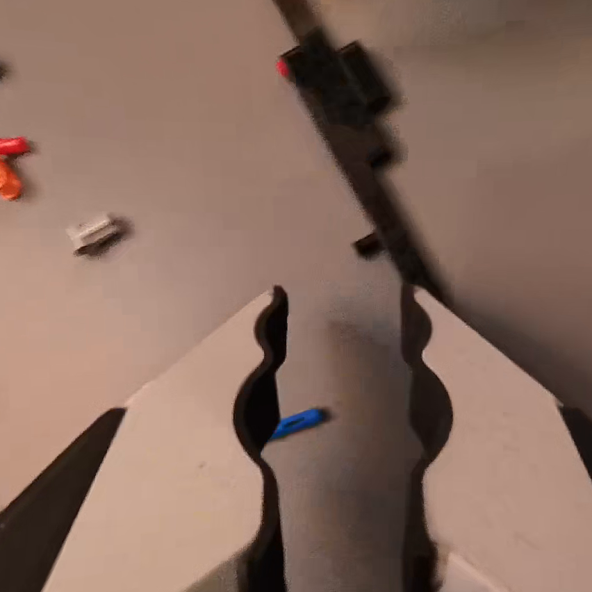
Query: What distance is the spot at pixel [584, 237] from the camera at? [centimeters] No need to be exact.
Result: 16 cm.
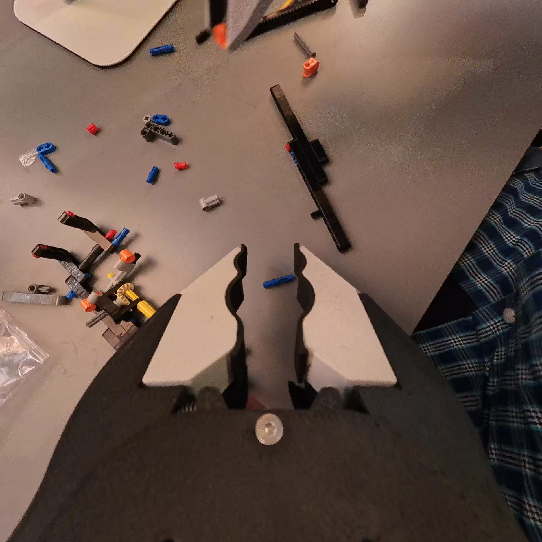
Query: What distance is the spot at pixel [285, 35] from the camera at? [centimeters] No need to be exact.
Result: 22 cm.
